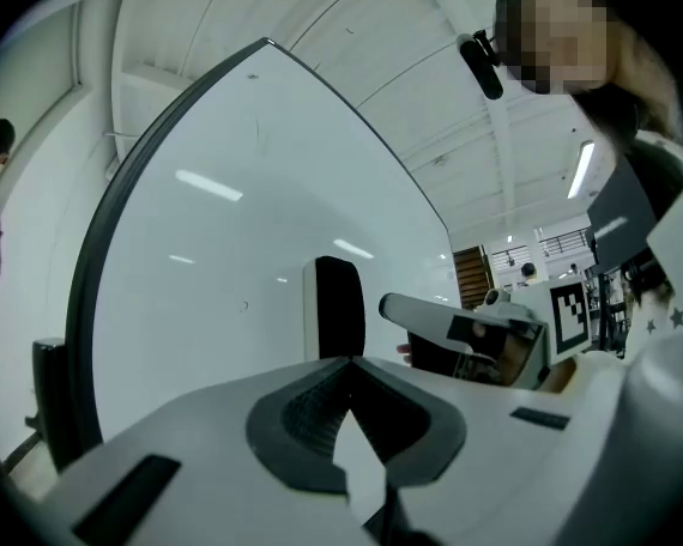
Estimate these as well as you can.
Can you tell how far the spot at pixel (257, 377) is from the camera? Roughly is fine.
about 7 cm
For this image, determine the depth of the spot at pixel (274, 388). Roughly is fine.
about 7 cm
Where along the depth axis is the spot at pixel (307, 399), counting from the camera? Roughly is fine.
about 7 cm
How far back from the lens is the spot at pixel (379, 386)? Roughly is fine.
about 8 cm
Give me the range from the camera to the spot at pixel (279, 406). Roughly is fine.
about 6 cm
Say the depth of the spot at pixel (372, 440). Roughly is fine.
about 8 cm
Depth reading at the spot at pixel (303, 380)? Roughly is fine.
about 7 cm
